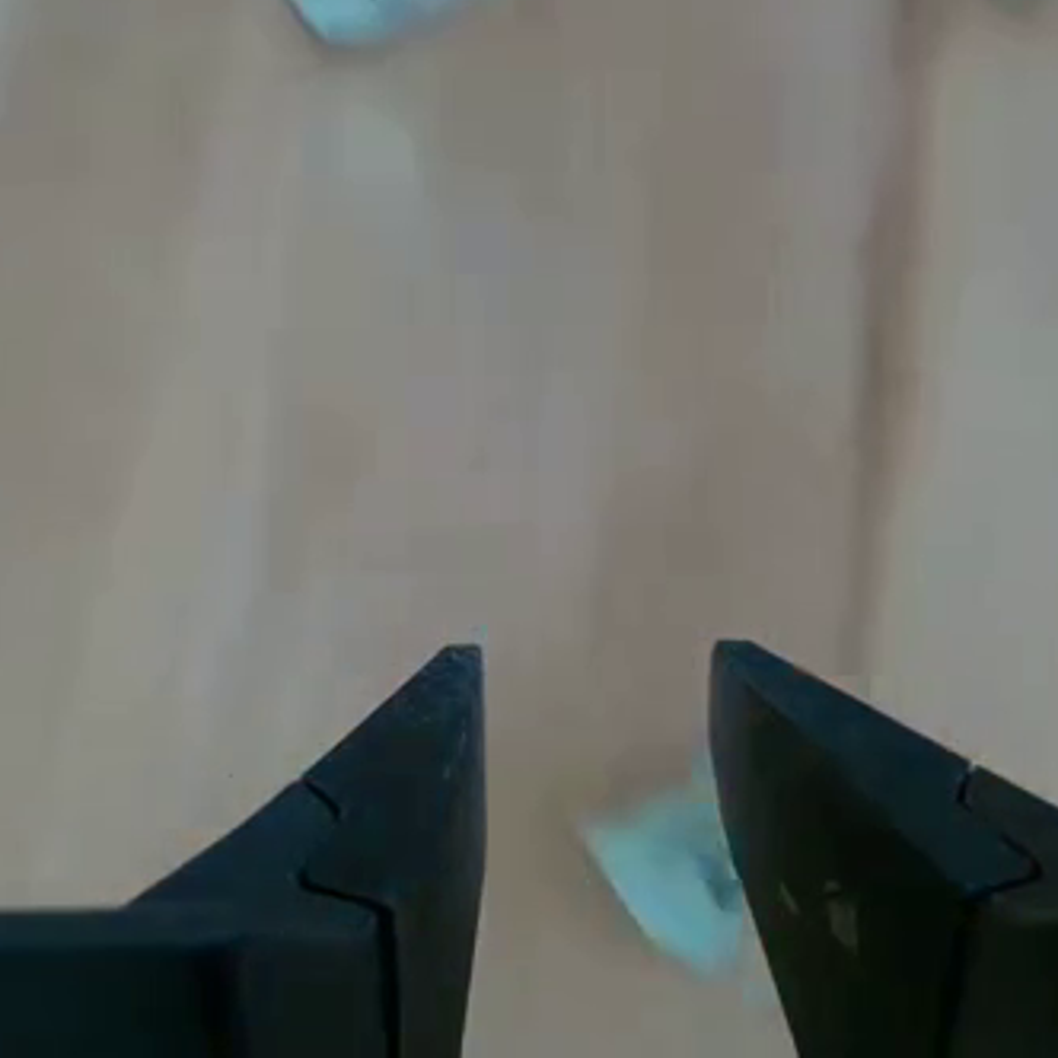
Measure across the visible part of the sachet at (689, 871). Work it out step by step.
Physical span ~ 3.1 cm
Edges: (646, 801), (743, 958)
Apparent span = sqrt((743 - 646)**2 + (958 - 801)**2) = 185 px
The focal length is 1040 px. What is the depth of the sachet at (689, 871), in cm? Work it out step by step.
Distance = focal length * physical span / apparent span = 1040 * 3.1 / 185 = 17.4 cm
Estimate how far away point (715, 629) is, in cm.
19.3
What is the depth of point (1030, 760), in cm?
18.9
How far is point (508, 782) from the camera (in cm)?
18.5
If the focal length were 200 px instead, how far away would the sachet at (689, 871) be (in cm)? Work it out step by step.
Distance = focal length * physical span / apparent span = 200 * 3.1 / 185 = 3.4 cm
